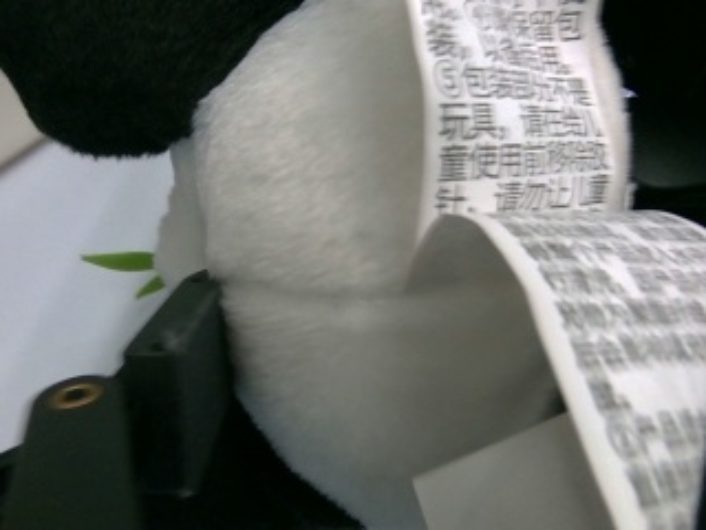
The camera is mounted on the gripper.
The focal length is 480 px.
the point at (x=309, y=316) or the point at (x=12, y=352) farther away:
The point at (x=12, y=352).
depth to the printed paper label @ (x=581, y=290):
6 cm.
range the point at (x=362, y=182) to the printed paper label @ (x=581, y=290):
4 cm.
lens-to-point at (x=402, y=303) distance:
8 cm.
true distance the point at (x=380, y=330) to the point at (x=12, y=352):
20 cm.
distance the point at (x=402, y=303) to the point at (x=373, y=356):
1 cm.
